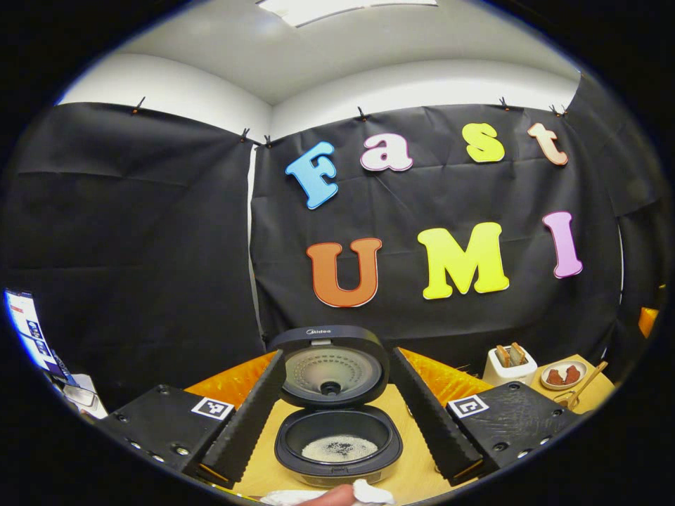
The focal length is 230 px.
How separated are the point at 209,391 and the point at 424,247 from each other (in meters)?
0.809

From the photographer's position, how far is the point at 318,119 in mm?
1359

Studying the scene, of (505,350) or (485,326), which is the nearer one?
(505,350)

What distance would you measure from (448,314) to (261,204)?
3.302 feet

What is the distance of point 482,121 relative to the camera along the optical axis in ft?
2.351

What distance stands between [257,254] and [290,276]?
217mm

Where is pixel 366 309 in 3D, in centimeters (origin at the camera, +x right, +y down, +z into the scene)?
(10.9, 24.2, 81.6)

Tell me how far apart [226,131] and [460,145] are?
1178 mm

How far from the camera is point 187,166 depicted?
2.532 feet

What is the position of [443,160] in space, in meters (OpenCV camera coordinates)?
(0.444, -0.444, 0.798)

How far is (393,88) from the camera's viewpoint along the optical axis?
112.1cm

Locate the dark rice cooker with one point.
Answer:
(339,450)

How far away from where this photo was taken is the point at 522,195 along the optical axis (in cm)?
62.8

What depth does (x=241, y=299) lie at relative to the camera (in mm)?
929

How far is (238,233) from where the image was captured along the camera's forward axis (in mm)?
980

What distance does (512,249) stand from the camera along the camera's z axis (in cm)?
63.4

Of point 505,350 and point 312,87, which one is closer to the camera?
point 505,350

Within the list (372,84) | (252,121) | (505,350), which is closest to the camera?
(505,350)
